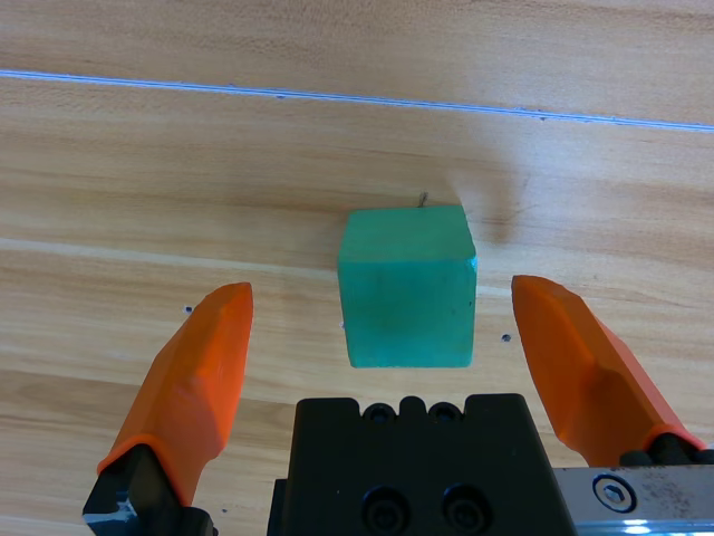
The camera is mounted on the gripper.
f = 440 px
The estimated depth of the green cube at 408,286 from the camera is 128 mm.
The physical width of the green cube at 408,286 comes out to 39 mm.
